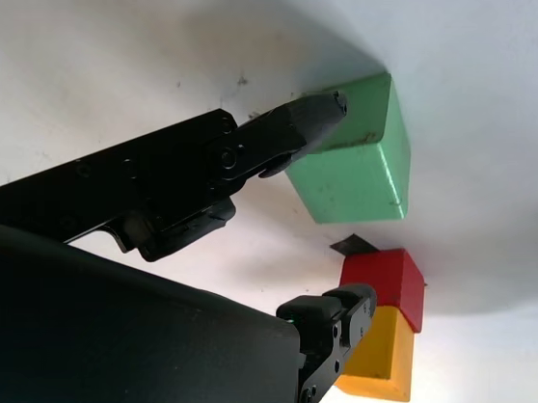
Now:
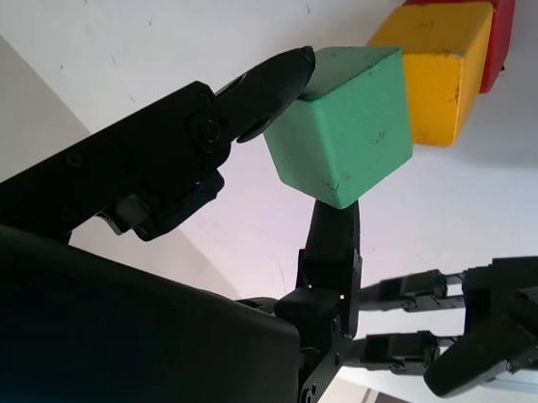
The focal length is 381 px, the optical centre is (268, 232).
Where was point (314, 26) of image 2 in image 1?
[278, 275]
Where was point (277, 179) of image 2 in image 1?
hidden
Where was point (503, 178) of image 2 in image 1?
[468, 330]
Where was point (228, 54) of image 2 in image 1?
[216, 290]
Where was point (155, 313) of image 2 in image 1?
on the gripper
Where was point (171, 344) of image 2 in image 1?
on the gripper
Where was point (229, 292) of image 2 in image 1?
out of view
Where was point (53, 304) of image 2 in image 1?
on the gripper
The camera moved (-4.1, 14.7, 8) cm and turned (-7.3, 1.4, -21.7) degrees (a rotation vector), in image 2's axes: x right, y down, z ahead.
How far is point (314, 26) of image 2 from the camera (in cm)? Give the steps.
Same point in image 1: (278, 275)
Lens distortion: small
Without the rotation = (278, 275) rotated by (7.3, -1.4, 21.7) degrees = (261, 226)
Disparity in y = 226 - 26 = 200 px
Pixels from centre = 226 - 232 = -6 px
Depth = (focal length · move down - pixels from centre · move ahead) / disparity = (381 · 14.7 - (-6) · 8) / 200 = (5600.7 - (-48)) / 200 = 5648.7 / 200 = 28.2 cm
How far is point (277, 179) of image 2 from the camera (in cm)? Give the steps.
Same point in image 1: hidden, so can't triangulate
Depth ≈ 44.2 cm
